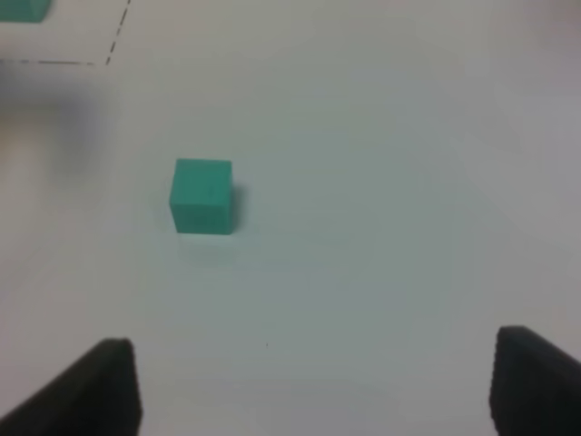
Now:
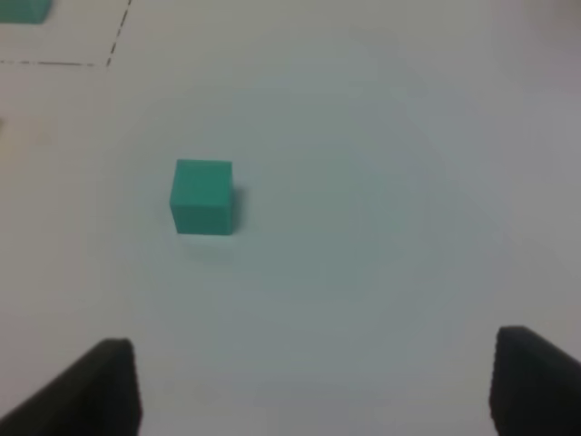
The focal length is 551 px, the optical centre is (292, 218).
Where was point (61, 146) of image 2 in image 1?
[60, 145]
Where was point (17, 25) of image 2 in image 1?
[17, 24]
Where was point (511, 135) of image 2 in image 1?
[513, 133]
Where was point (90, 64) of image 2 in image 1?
[89, 63]
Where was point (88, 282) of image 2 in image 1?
[88, 281]
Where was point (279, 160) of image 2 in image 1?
[279, 158]
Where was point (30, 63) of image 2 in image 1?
[29, 62]
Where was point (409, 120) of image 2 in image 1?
[410, 118]
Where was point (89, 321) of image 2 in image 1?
[89, 320]
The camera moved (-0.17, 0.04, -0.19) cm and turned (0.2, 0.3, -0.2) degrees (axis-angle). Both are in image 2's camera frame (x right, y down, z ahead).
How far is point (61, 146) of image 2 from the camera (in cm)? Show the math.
In image 1: (60, 145)
Lens distortion: small
Corrected for the turn = (60, 145) rotated by (-0.2, -0.3, 0.2) degrees = (57, 146)
Shift in x = 57 − 61 = -4 px, too small to triangulate
Depth by eye ≈ 44.7 cm
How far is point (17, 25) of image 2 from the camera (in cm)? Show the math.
In image 1: (17, 24)
Lens distortion: small
Corrected for the turn = (17, 24) rotated by (-0.2, -0.3, 0.2) degrees = (14, 25)
Shift in x = 14 − 17 = -3 px, too small to triangulate
Depth by eye ≈ 53.2 cm
